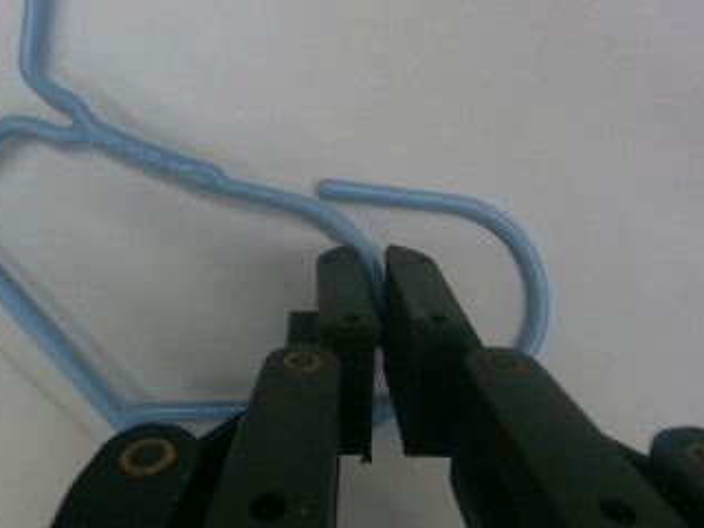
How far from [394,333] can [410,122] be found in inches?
2.10

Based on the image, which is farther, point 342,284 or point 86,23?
point 86,23

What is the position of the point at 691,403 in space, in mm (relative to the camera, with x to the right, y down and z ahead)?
(79, 32, 115)

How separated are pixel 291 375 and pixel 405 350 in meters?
0.020

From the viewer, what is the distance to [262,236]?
112mm

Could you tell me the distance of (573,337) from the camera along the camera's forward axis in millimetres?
114

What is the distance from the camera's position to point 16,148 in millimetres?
111

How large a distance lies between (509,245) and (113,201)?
94mm

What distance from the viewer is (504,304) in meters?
0.113

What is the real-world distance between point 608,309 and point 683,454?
0.065 meters

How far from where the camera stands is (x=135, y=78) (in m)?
0.111

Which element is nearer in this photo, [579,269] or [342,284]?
[342,284]

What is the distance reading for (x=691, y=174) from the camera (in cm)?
11.3

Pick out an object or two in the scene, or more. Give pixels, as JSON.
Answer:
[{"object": "blue wire hanger", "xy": [434, 207]}]

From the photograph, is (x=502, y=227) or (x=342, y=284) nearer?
(x=342, y=284)

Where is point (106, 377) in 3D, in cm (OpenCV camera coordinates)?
(-6.0, 2.8, 11.3)

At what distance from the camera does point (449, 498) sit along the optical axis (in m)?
0.114

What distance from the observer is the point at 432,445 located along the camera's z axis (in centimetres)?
7.4
